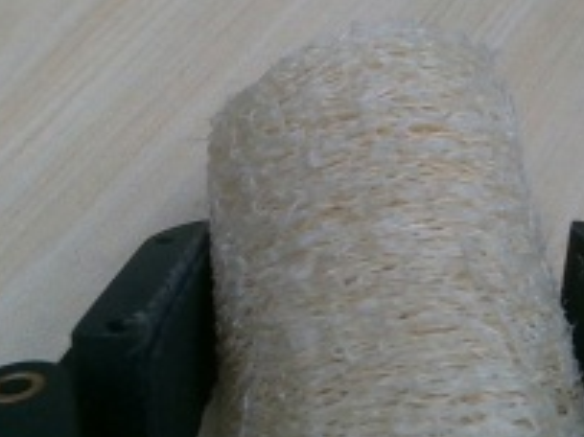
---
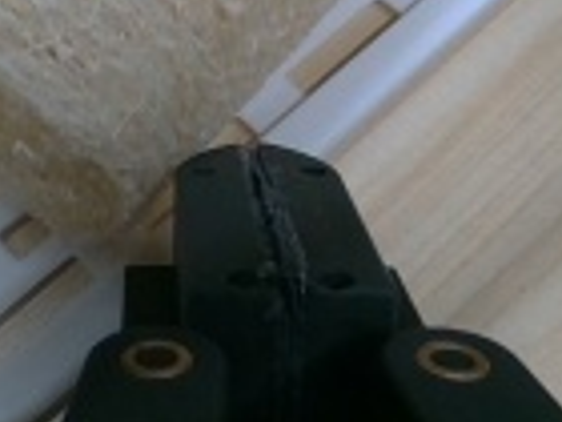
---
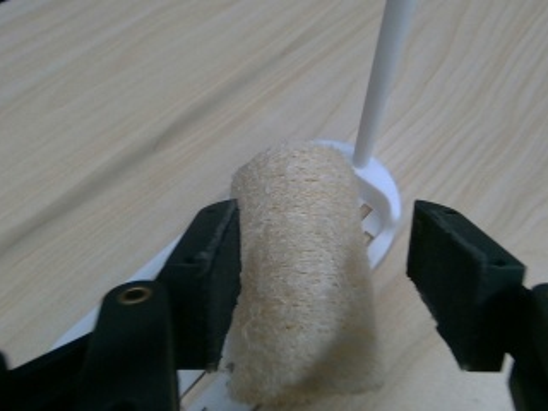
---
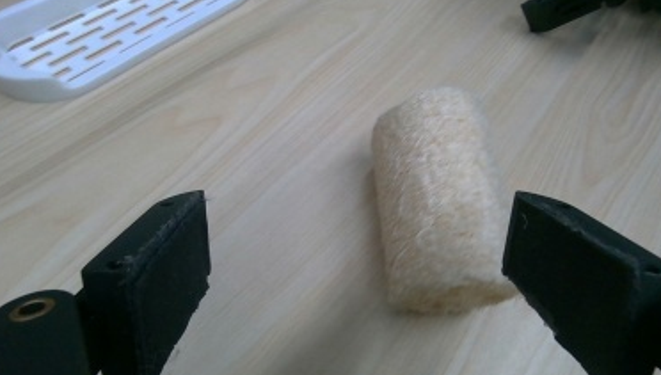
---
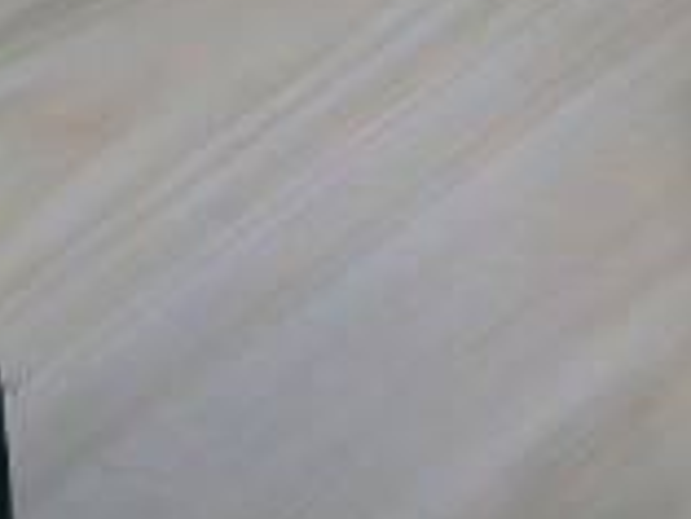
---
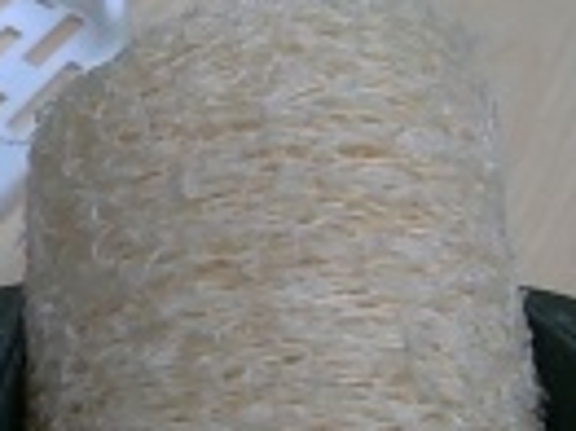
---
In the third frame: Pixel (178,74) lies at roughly 221 mm from the camera.
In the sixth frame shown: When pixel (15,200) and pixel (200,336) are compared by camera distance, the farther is pixel (15,200).
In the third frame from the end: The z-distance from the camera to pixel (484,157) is 141 mm.
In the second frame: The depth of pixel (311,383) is 77 mm.
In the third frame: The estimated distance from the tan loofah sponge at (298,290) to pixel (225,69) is 159 mm.
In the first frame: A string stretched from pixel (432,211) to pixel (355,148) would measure 11 mm.
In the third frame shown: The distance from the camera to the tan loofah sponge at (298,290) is 107 mm.
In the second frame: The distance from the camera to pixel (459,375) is 71 mm.
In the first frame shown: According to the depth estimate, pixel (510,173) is 74 mm from the camera.
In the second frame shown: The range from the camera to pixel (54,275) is 117 mm.
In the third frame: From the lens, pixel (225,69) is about 221 mm away.
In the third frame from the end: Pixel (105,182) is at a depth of 172 mm.
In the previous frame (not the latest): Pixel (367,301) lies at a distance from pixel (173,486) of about 44 mm.
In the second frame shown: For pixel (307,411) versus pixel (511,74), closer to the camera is pixel (307,411).
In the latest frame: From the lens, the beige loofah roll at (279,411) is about 60 mm away.
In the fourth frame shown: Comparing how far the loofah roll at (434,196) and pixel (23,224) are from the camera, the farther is pixel (23,224).
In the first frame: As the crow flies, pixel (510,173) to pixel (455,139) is 9 mm.
